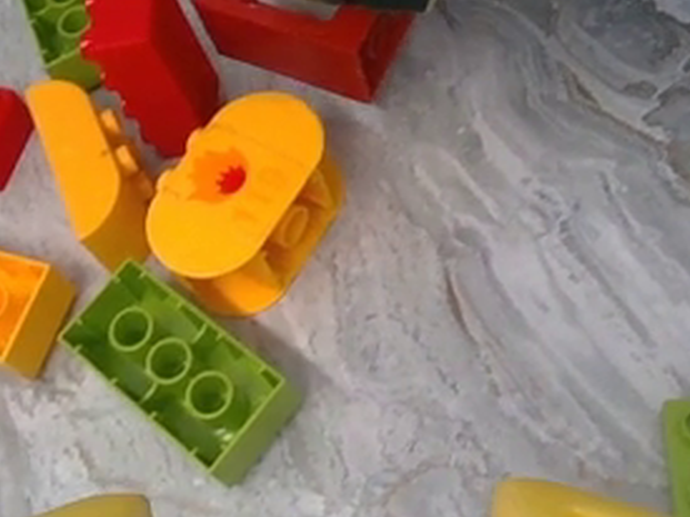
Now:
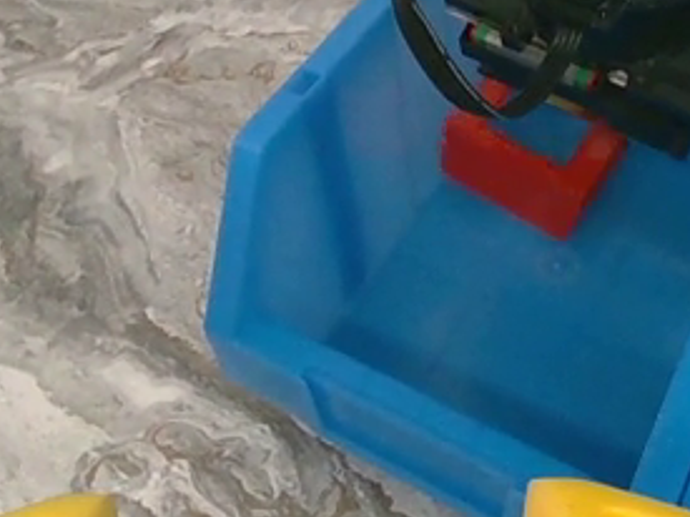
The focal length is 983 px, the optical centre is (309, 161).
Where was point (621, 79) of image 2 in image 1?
moved
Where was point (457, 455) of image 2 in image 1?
out of view
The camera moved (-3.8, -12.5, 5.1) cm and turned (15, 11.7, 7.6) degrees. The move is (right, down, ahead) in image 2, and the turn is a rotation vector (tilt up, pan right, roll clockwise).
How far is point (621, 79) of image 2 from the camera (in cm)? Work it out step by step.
Match in image 1: it moved, so can't triangulate
Estimated depth ≈ 28.6 cm
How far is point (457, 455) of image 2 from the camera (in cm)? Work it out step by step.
Match in image 1: out of view, so can't triangulate
Estimated depth ≈ 28.2 cm
